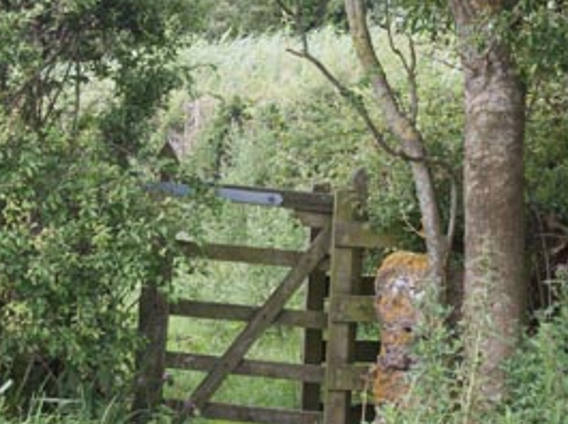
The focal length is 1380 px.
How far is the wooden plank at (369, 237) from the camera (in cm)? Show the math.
Endpoints: (333, 236), (396, 240)
Real size ≈ 36.6 cm
Apparent size = √((396 − 333)² + (240 − 236)²) = 63 px
Depth = focal length × real size ÷ apparent size = 1380 × 36.6 ÷ 63 = 801.7 cm
